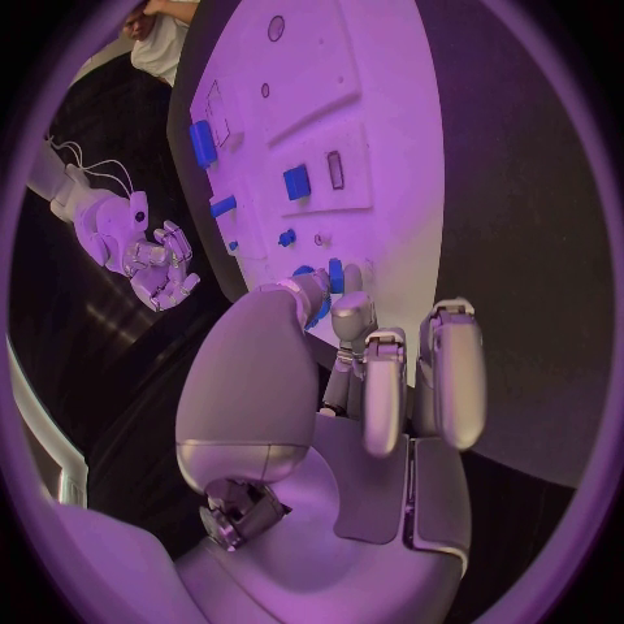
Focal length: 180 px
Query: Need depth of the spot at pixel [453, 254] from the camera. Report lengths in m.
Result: 0.104 m
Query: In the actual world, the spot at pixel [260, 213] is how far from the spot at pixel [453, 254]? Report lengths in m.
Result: 0.235 m
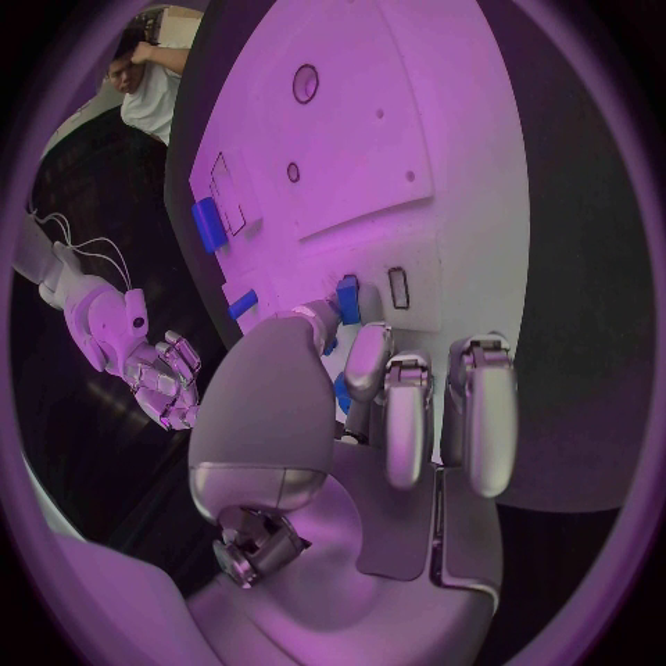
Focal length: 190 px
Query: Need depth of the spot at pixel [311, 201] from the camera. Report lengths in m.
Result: 0.123 m
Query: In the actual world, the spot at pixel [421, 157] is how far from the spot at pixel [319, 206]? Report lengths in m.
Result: 0.072 m
